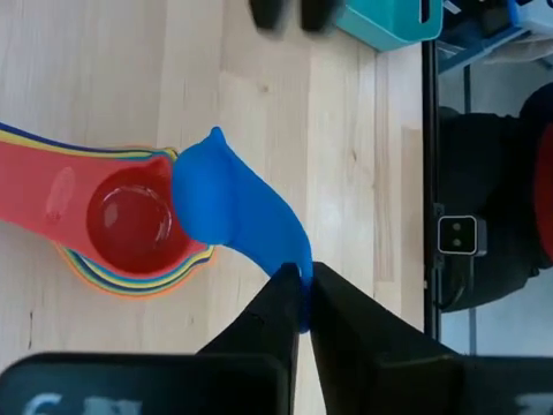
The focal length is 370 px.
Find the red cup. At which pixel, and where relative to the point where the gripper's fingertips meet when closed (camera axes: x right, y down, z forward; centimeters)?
[129,219], offset (-8.9, -1.3, 9.6)

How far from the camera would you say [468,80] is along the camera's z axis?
7.735 feet

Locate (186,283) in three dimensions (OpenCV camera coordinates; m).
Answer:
(-0.066, 0.055, 0.271)

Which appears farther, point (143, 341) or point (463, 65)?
point (463, 65)

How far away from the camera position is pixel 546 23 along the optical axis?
2.898 ft

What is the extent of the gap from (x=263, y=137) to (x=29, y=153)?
189mm

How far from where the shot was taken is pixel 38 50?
0.228 m

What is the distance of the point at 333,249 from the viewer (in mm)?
361

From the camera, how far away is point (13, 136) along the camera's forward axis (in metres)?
0.170

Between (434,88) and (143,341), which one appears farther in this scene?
(434,88)

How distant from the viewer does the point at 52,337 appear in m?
0.219

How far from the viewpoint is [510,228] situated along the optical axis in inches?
30.24

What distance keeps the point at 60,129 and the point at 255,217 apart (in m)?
0.162

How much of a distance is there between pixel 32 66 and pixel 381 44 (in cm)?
33.0

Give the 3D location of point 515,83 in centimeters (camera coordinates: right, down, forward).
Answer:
(169.6, -87.9, 268.1)

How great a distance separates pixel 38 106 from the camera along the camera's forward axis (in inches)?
8.86

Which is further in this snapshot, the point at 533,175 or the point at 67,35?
the point at 533,175

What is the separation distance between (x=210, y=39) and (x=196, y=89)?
0.046 metres
